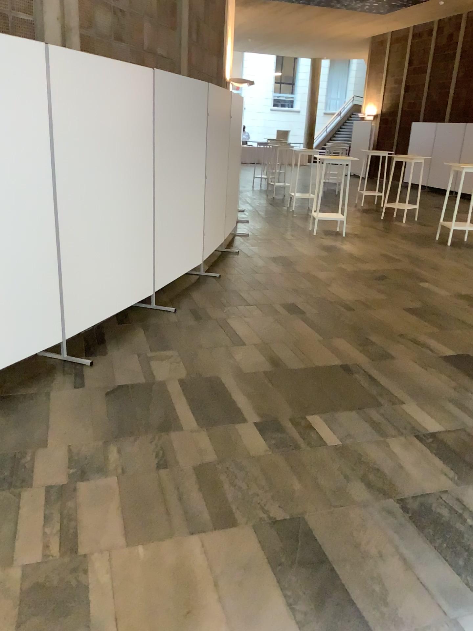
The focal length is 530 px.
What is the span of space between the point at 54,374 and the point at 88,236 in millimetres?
948

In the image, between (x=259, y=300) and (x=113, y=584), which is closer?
(x=113, y=584)

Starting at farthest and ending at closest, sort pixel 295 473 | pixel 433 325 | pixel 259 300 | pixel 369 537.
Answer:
pixel 259 300 → pixel 433 325 → pixel 295 473 → pixel 369 537

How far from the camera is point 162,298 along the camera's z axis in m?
4.89

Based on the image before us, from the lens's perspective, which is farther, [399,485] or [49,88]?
[49,88]

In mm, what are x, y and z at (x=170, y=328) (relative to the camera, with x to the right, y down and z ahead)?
(-544, 114, 4230)

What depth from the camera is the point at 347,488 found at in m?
2.43

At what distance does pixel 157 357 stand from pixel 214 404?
0.76m

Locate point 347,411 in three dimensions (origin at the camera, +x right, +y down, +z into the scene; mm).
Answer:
(650, 580, 3107)

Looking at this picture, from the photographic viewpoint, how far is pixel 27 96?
288 centimetres

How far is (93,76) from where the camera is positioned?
3.36 meters

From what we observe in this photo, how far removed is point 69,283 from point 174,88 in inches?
80.8

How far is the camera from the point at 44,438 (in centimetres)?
269

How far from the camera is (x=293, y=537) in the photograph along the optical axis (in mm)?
2115

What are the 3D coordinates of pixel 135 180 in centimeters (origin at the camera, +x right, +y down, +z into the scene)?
(-79, -103, 404)

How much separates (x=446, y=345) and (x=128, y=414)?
2589 millimetres

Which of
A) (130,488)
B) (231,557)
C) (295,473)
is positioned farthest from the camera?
(295,473)

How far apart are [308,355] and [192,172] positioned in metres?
2.20

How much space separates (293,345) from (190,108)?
2367mm

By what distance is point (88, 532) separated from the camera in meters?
2.09

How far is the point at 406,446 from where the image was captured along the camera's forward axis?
2777 millimetres

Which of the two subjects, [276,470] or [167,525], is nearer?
[167,525]

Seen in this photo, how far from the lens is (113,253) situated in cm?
392
